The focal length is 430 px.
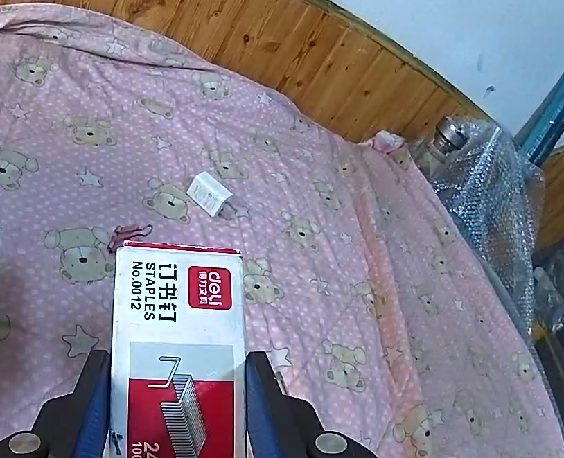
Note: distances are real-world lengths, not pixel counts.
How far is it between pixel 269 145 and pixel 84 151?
31.3 centimetres

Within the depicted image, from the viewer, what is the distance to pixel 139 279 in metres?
0.11

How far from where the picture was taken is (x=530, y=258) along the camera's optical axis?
896 millimetres

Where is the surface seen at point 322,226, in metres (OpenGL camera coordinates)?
(0.056, 0.003, -0.583)

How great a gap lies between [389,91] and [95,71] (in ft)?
1.87

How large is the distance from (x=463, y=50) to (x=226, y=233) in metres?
0.70

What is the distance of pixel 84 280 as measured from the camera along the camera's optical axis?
31.6 centimetres

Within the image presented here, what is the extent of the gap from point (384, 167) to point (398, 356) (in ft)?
1.52

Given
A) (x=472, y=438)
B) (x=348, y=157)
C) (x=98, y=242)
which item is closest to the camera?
(x=98, y=242)

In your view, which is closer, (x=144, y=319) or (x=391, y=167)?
(x=144, y=319)

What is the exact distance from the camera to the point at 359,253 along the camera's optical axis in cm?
59.5

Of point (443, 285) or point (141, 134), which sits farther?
point (443, 285)

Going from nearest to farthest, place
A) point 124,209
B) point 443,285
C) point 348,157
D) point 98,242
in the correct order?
1. point 98,242
2. point 124,209
3. point 443,285
4. point 348,157

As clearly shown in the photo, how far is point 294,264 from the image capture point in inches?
19.27

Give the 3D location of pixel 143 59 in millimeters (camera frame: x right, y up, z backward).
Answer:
(-197, 258, -582)

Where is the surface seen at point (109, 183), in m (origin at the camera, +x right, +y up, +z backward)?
(-0.174, 0.049, -0.409)

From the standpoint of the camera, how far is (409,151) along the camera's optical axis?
871 mm

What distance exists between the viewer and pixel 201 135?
1.855 ft

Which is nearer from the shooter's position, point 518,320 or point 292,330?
point 292,330

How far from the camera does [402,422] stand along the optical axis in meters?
0.41

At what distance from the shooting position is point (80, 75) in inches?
19.66

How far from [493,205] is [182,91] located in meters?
0.78

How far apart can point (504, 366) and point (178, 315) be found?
2.353ft
